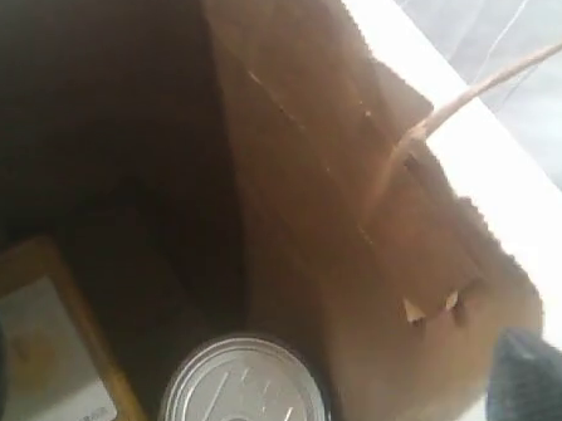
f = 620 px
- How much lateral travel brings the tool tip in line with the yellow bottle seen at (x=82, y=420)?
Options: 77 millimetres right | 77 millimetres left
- 77 millimetres left
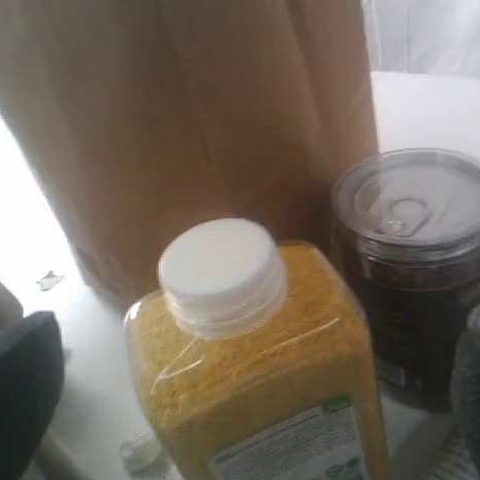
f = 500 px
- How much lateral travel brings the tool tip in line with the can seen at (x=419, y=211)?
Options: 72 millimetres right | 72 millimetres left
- 72 millimetres right
